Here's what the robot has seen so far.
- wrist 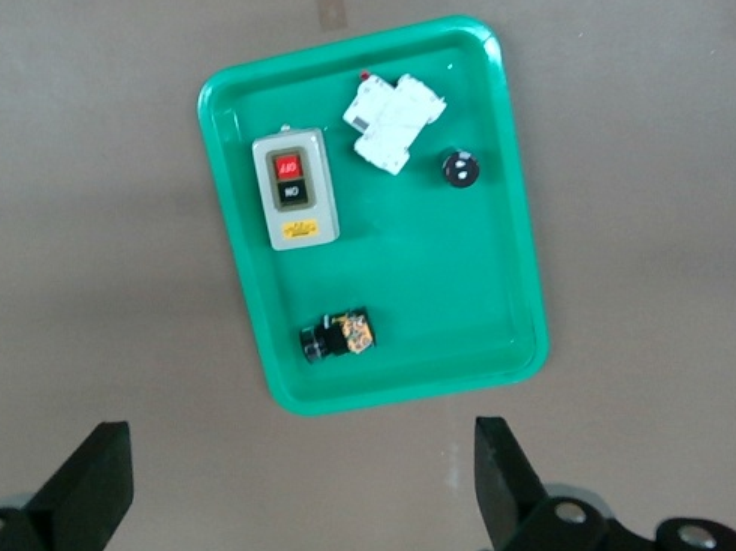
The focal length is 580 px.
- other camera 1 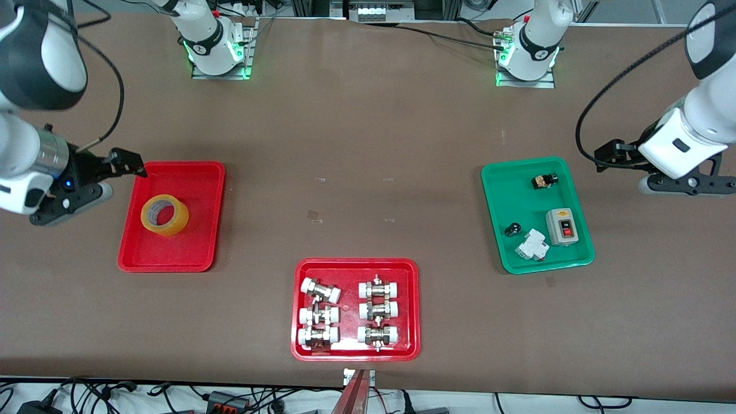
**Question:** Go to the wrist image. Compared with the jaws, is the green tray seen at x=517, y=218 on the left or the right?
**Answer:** right

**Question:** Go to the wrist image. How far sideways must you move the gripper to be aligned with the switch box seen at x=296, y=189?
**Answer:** 1.1 in left

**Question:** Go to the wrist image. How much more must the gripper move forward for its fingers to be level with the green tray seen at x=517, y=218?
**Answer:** 13.4 in

